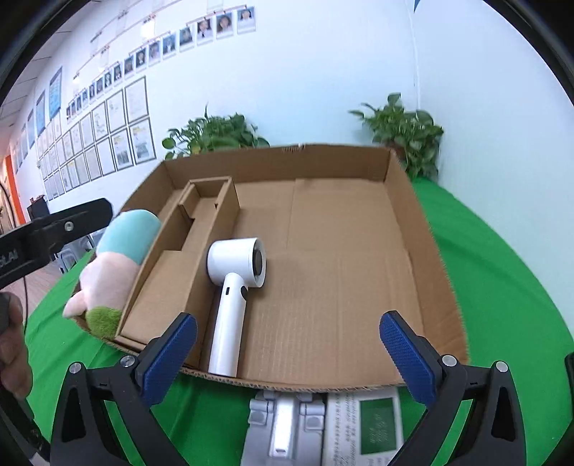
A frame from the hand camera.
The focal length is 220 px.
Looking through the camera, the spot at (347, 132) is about 104.5 cm away.
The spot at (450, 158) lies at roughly 67.4 cm from the camera.
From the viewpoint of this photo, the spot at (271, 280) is 25.9 cm away.
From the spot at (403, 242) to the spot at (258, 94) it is 115.0 cm.
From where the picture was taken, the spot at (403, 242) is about 27.7 cm away.
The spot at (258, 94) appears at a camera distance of 99.1 cm.
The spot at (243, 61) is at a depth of 88.2 cm.
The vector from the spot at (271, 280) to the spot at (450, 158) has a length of 92.0 cm.
